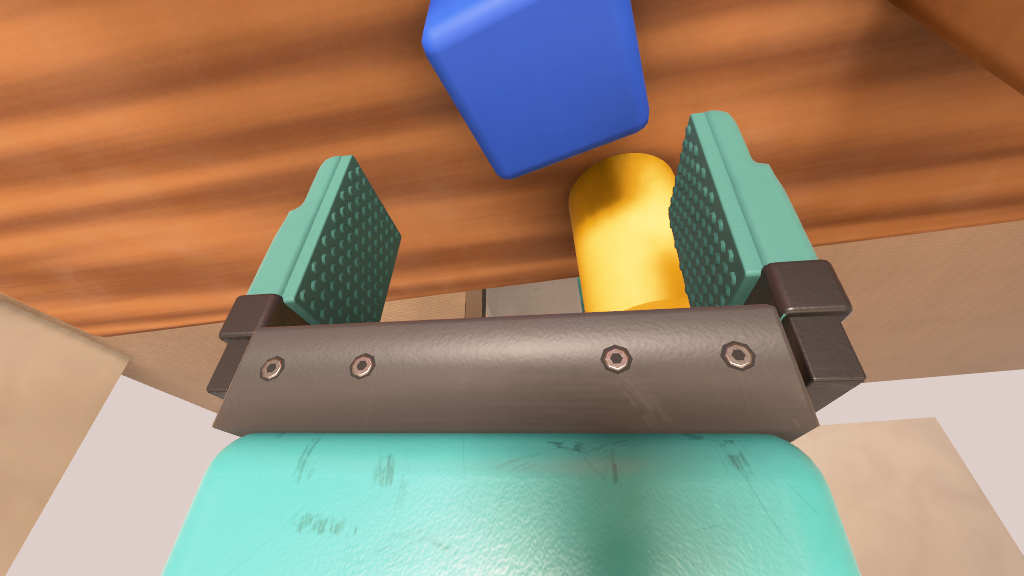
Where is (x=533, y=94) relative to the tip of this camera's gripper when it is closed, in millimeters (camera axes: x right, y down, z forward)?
(4, -29, 0)

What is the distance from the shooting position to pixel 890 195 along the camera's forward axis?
0.233 m

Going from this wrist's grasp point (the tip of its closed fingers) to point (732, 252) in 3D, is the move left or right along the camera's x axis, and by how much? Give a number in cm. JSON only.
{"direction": "right", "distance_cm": 4.2}

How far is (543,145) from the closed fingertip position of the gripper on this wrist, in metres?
0.025

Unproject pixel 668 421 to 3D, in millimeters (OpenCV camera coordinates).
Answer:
(22, 19, 56)

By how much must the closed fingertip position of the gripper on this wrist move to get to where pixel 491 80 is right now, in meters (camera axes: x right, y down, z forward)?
(-0.009, -0.031, -0.004)

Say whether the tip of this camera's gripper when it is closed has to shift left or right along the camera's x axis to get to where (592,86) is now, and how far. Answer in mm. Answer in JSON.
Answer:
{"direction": "right", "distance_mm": 23}

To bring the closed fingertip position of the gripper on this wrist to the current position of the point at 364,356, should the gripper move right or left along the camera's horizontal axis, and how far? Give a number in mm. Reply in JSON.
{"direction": "left", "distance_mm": 29}

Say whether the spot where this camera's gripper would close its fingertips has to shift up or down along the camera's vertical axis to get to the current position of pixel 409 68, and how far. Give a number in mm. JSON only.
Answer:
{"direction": "up", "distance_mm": 60}

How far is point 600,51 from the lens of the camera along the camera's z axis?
117 mm

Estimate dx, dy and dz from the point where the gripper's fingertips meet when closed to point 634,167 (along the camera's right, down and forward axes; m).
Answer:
(0.058, -0.027, 0.071)

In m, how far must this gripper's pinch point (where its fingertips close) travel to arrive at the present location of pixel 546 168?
0.091

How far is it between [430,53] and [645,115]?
7.3cm

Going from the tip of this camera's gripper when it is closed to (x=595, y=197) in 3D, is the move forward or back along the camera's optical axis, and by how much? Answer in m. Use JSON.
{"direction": "forward", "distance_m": 0.072}

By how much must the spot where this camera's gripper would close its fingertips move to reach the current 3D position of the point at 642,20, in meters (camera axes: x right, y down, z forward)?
(0.048, -0.072, 0.028)

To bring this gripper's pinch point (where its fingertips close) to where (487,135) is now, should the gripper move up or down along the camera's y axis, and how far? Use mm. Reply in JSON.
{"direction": "up", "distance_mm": 20}

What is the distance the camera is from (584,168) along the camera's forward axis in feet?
0.696

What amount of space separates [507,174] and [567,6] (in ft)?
0.190

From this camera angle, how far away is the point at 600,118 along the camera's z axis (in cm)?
13.4
